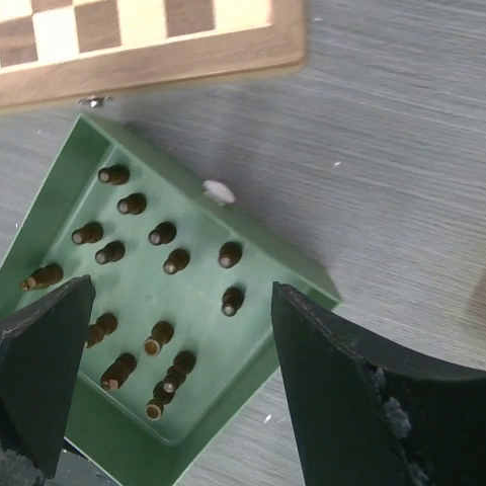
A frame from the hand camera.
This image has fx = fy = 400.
The fingertips would draw level with the small white nub after a forward move of 9.4 cm.
The square green plastic tray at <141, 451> lies roughly 21.0 cm from the fingertips.
To line the gripper up with the small white nub, it needs to move 2.1 cm to the right.
The Euclidean distance from the gripper fingertips to the dark pawn at <111, 252> is 15.0 cm.
